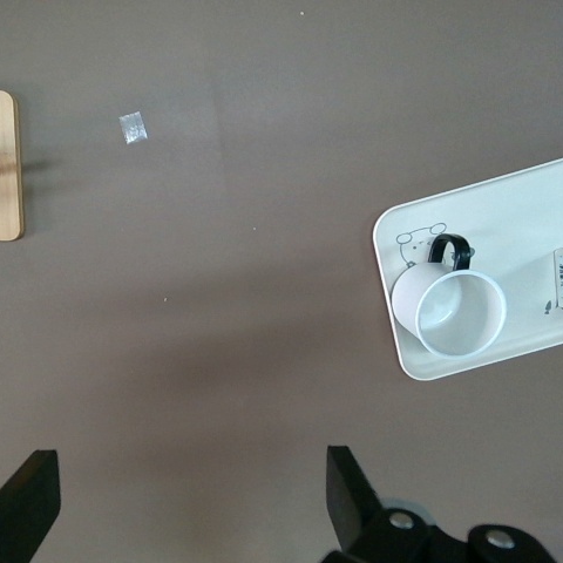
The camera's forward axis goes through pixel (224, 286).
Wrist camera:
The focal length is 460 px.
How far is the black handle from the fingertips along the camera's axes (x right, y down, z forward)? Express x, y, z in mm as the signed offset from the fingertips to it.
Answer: (251, -107, 299)
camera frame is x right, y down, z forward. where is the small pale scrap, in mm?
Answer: (-99, -175, 493)
